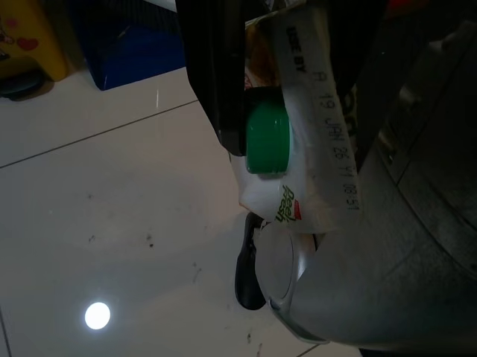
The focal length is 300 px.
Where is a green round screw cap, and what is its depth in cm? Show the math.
Location: (266, 139)
Edges: (268, 101), (268, 172)
Apparent size = 172 - 101 = 71 px
Actual size ~ 2.0 cm
Distance = focal length * actual size / apparent size = 300 * 2.0 / 71 = 8.5 cm
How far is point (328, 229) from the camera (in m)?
0.093
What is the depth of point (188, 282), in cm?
57.0
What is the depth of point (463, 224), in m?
0.092
